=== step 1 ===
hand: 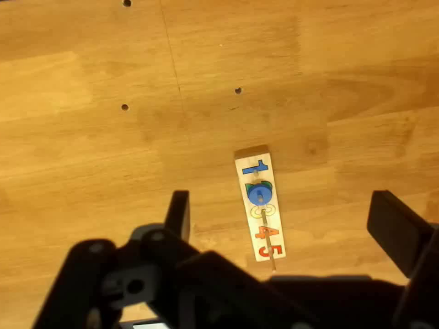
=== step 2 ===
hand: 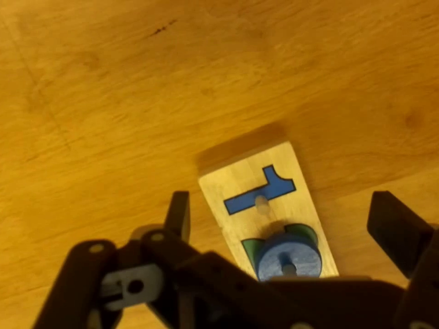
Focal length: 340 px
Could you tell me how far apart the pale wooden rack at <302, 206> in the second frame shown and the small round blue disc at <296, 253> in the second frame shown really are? about 2.6 cm
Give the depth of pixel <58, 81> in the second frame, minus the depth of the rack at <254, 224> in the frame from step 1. -39.5 cm
